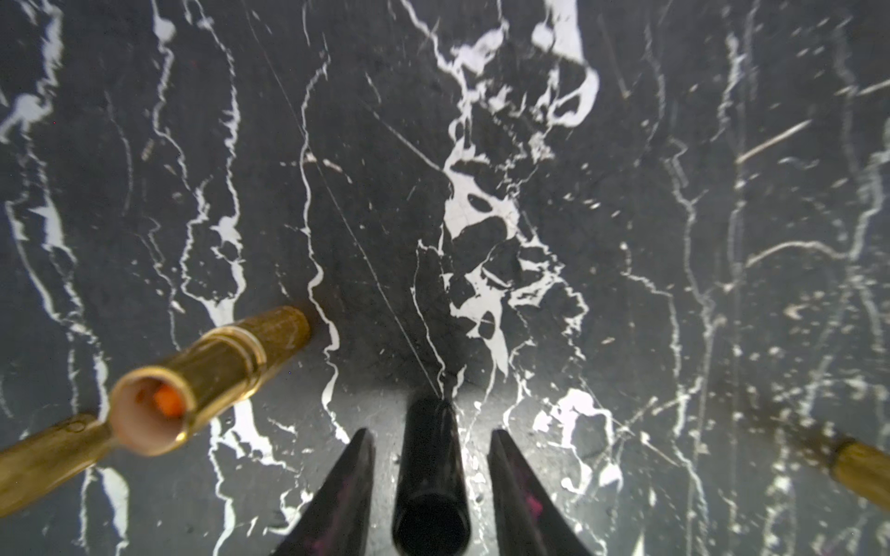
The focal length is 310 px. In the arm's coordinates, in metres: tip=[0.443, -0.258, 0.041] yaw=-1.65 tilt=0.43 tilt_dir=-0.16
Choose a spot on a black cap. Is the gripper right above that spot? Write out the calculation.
Black cap: pixel (431, 477)
Spot straight below the gripper: (435, 447)
Offset right in the image ≈ -0.002 m
Offset up in the image ≈ 0.001 m
Image right, in the arm's axes = (cos(yaw), sin(yaw)) = (cos(-1.65), sin(-1.65)) = (-0.079, -0.997)
Image up, in the arm's axes = (-sin(yaw), cos(yaw)) = (0.997, -0.079)
Move = offset right × image right + offset up × image up = -0.002 × (-0.079, -0.997) + 0.001 × (0.997, -0.079) = (0.001, 0.002) m
Target = tip + move = (0.443, -0.258) + (0.001, 0.002) = (0.444, -0.256) m
Length of the move = √(0.001² + 0.002²) = 0.002 m
Lined up (within 0.02 m)? 0.002 < 0.02, so yes
